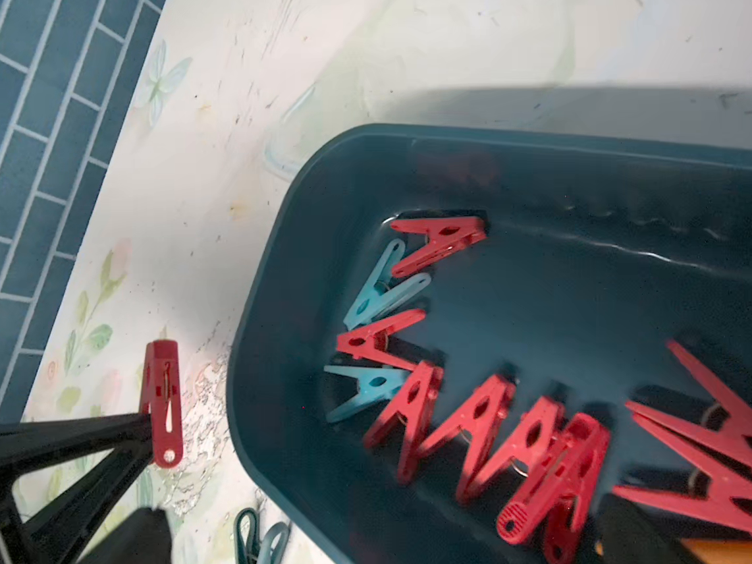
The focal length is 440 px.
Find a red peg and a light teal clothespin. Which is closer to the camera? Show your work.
Red peg: pixel (410, 408), depth ≈ 22.6 cm
Light teal clothespin: pixel (379, 300), depth ≈ 25.4 cm
Comparison: 22.6 < 25.4
Closer: red peg
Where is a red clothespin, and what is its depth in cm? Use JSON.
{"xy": [450, 232], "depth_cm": 24.4}
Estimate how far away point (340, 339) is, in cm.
26.4
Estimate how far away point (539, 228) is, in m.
0.220
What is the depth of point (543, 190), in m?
0.195
